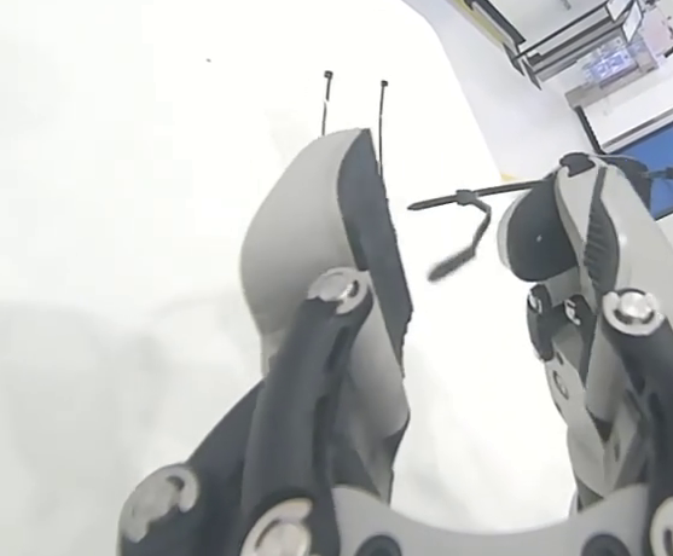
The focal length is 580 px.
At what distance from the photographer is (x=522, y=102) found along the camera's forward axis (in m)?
3.33

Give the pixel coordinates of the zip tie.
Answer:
(458,198)

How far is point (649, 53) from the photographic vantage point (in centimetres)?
341.2

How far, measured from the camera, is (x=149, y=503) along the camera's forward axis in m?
0.08

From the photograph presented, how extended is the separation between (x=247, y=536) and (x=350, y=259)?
48mm

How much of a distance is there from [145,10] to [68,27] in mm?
52

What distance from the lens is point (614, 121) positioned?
11.706 feet

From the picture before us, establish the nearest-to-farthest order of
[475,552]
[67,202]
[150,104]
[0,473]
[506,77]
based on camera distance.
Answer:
[475,552]
[0,473]
[67,202]
[150,104]
[506,77]

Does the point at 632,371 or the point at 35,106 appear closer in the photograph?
the point at 632,371

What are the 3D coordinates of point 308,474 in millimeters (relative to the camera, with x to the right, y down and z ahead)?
(-2, 24, 77)

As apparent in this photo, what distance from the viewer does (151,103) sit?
0.29m

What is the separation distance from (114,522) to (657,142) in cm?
434.4

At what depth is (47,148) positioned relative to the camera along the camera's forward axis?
245 mm

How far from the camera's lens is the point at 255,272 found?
0.366 ft

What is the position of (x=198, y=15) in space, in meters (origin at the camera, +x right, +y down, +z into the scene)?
(-0.083, -0.159, 0.341)

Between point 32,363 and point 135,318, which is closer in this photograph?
point 32,363

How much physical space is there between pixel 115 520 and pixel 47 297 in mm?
77

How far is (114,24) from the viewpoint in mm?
290
